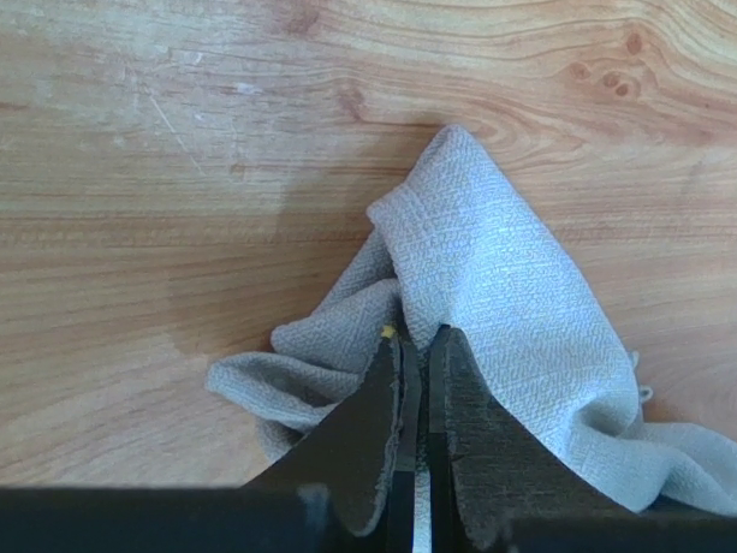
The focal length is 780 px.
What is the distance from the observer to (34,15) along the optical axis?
11.9 centimetres

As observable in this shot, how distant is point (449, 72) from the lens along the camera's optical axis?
160 millimetres

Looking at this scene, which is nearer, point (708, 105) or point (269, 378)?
point (269, 378)

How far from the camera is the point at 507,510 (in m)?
0.071

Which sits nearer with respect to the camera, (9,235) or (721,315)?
(9,235)

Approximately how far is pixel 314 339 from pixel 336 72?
0.052 meters

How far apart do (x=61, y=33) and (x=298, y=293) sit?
0.217 ft

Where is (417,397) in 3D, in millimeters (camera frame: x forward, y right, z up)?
(110, 7, -17)

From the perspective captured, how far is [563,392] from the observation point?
0.167m

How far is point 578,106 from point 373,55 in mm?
59

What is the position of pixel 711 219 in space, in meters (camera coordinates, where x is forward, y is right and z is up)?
(0.227, 0.103, 0.017)

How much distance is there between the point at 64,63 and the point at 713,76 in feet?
0.535

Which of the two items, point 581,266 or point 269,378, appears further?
point 581,266

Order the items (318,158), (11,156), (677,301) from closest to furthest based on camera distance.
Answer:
(11,156)
(318,158)
(677,301)

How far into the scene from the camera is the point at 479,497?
73 millimetres

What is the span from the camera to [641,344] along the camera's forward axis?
232 mm

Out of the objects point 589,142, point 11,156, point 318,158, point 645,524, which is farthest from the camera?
point 589,142

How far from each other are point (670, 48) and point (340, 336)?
0.113 meters

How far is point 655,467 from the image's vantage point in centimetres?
19.0

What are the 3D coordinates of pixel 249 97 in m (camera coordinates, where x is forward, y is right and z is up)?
(0.141, -0.021, 0.032)

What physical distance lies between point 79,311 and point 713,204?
6.96 inches

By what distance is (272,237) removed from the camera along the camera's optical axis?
0.154 meters

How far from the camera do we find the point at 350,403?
0.342 ft
